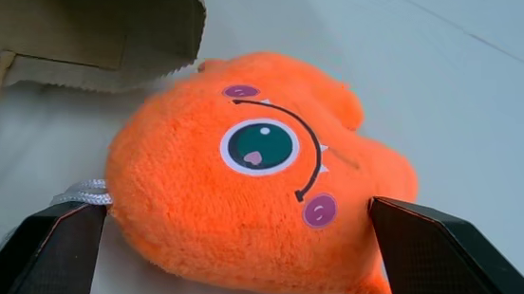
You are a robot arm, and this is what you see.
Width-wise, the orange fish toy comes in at 0.072m.
